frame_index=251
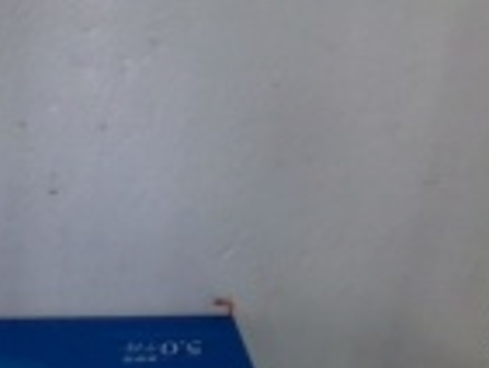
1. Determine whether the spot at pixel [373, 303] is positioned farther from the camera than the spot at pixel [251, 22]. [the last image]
yes
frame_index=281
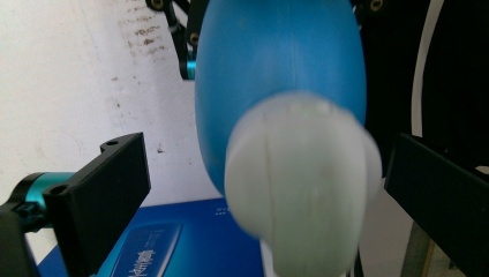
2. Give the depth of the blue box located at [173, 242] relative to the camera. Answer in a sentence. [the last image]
The range from the camera to the blue box located at [173, 242] is 28.1 cm.
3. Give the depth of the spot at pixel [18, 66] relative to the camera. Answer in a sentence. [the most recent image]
By my estimate, the spot at pixel [18, 66] is 28.4 cm from the camera.
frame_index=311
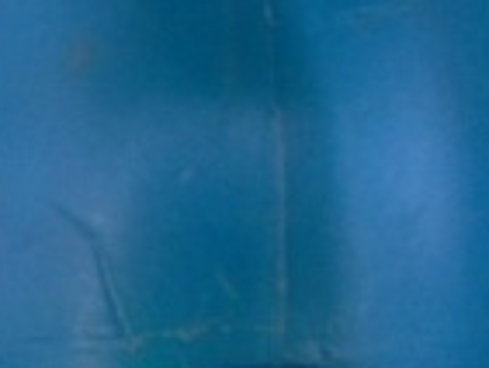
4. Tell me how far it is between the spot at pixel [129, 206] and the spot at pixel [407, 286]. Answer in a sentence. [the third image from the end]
The 3D distance between the spot at pixel [129, 206] and the spot at pixel [407, 286] comes to 12.9 cm.
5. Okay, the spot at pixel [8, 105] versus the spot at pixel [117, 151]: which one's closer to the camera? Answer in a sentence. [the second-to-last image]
Of the spot at pixel [117, 151] and the spot at pixel [8, 105], the one nearer the lens is the spot at pixel [117, 151].
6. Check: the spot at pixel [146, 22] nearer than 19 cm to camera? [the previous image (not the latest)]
no
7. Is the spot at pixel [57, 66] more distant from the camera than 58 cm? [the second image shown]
no
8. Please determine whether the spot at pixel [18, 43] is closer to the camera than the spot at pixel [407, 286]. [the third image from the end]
yes
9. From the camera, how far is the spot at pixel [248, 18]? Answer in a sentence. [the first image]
The picture puts the spot at pixel [248, 18] at a depth of 30.2 cm.
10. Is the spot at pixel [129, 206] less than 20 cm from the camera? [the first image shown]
no
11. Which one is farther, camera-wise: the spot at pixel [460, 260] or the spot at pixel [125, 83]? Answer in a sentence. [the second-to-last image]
Out of the spot at pixel [460, 260] and the spot at pixel [125, 83], the one further from the camera is the spot at pixel [125, 83].
